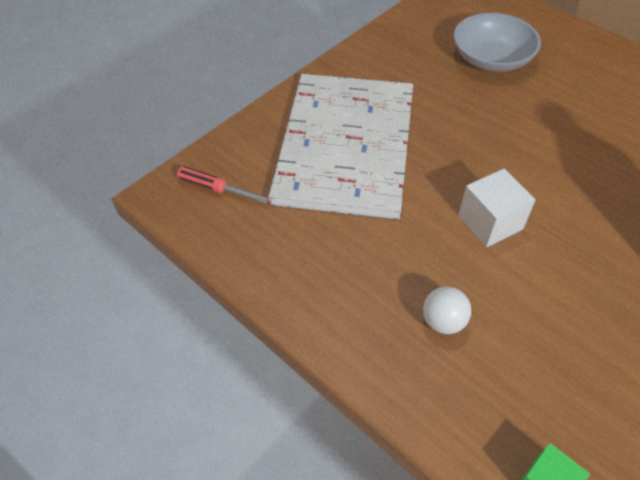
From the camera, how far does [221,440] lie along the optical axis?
1.294 m

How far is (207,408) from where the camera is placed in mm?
1337

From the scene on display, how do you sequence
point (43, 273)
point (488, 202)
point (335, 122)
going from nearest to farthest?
point (488, 202)
point (335, 122)
point (43, 273)

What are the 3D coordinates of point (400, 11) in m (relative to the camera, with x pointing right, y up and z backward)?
(0.107, 0.305, -0.803)

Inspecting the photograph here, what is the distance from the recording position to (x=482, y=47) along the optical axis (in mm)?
749

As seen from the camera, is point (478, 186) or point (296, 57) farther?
point (296, 57)

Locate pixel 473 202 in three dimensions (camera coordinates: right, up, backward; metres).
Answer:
(0.143, 0.035, -0.562)

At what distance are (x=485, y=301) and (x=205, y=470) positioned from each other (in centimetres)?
92.1

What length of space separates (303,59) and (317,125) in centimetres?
148.6

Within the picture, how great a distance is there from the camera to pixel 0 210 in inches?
66.18

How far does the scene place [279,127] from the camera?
0.675 m

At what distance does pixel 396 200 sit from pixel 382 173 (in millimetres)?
38

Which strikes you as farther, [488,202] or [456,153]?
[456,153]

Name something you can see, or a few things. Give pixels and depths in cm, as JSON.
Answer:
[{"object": "screwdriver", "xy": [212, 183], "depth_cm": 60.9}, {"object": "book", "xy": [345, 147], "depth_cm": 63.9}]

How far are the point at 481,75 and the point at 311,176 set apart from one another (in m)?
0.266

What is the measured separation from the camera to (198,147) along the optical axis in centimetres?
65.8

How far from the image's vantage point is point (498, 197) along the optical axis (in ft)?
1.813

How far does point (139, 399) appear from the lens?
135.1 cm
